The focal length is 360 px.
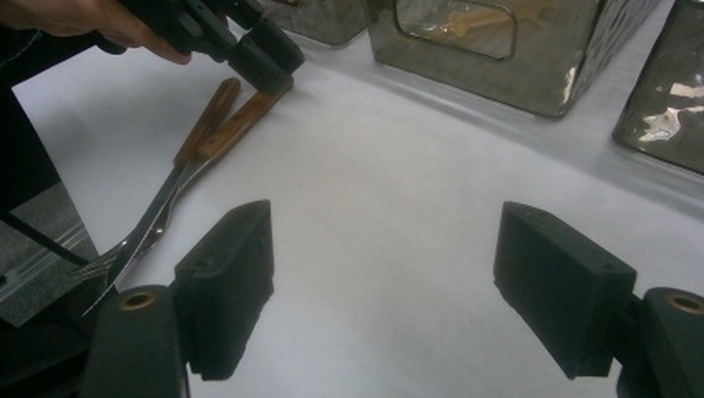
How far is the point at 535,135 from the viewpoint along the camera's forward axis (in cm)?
21.0

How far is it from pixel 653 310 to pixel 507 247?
0.04 metres

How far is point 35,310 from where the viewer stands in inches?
39.64

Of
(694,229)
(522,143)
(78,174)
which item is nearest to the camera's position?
(694,229)

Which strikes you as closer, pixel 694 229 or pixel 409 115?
pixel 694 229

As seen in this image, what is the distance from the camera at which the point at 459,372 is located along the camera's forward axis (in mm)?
145

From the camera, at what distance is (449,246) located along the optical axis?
17.9cm

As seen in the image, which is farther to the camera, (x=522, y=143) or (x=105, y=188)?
(x=105, y=188)

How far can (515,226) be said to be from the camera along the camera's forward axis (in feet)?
0.29

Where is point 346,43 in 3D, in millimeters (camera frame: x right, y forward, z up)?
(-5, 315, 136)

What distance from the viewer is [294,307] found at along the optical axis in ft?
0.58

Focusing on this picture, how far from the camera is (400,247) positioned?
184 mm

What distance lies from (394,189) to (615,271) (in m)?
0.15

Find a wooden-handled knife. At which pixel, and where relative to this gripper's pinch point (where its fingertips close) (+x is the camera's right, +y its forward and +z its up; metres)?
(193, 145), offset (-0.120, 0.140, 0.044)

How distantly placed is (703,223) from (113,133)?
393mm

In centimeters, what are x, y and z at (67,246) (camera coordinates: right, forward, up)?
(-90.7, 114.2, -15.1)

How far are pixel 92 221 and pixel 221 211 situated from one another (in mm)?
98

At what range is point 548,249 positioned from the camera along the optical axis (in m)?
0.08
